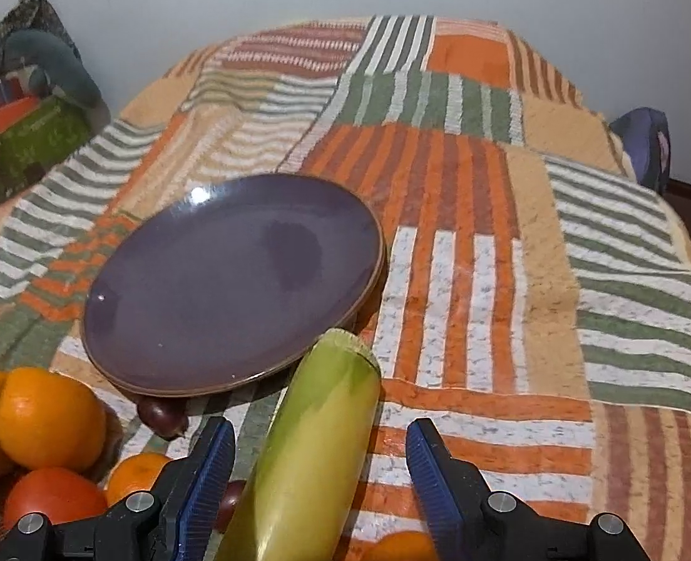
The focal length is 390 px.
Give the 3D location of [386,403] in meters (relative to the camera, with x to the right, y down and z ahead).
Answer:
(0.018, 0.052, 0.159)

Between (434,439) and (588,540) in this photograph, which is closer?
(588,540)

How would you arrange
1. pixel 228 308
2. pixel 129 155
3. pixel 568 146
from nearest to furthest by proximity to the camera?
1. pixel 228 308
2. pixel 568 146
3. pixel 129 155

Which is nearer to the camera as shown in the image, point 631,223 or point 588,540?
point 588,540

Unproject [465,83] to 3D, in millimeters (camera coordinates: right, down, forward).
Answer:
(141, -233, 395)

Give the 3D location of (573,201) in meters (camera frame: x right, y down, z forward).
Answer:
(0.175, -0.066, 0.258)

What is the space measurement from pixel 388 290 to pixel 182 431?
0.417 ft

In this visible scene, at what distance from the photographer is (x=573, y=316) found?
7.48 inches

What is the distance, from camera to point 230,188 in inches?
11.25

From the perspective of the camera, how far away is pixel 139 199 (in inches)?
12.29

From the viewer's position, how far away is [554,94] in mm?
456

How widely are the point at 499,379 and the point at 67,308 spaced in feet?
0.925

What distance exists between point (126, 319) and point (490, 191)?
25.9 centimetres

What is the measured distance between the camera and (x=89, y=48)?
110.8 centimetres

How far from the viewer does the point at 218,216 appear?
0.268 m

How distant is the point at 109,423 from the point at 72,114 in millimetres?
1663

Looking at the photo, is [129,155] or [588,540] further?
[129,155]

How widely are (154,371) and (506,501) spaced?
170 millimetres

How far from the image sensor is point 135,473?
0.388ft

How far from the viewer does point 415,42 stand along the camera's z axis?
0.497 meters

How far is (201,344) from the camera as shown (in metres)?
0.193

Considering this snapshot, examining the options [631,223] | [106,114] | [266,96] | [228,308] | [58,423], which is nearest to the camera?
[58,423]

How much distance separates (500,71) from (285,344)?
48.7 cm
